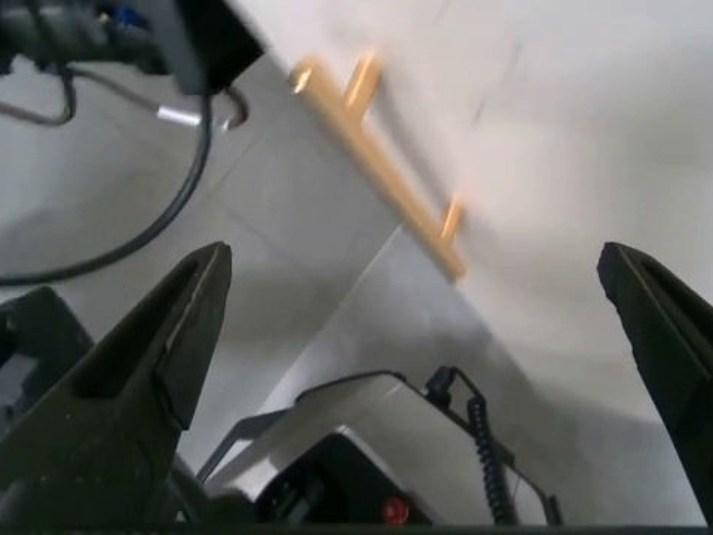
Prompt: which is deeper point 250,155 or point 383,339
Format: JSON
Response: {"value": "point 383,339"}

